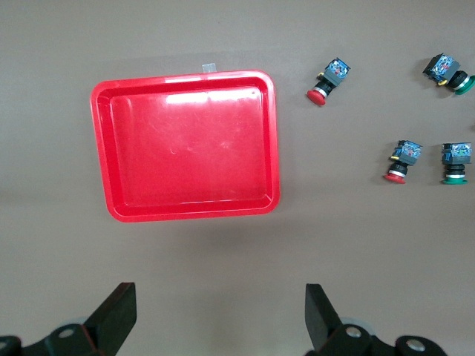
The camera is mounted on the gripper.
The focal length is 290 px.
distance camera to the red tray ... 0.55 m
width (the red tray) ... 0.33 m
